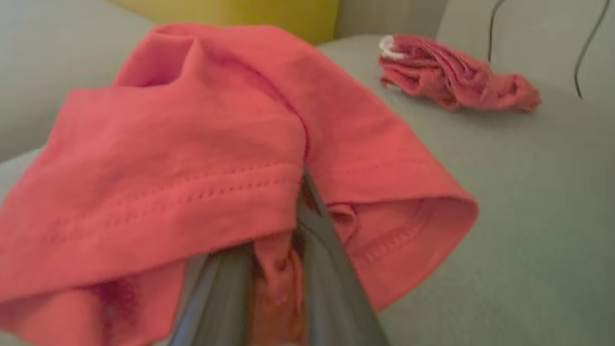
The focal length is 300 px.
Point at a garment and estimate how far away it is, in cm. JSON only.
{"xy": [433, 71], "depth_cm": 34.5}
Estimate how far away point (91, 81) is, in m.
0.476
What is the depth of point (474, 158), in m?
0.291
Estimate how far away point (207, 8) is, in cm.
62.1
